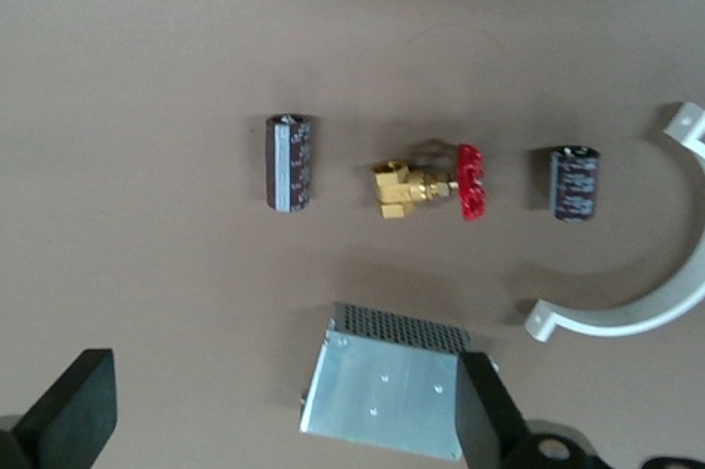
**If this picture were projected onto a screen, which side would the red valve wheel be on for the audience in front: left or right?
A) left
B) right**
B)

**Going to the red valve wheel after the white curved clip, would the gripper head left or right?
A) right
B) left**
B)

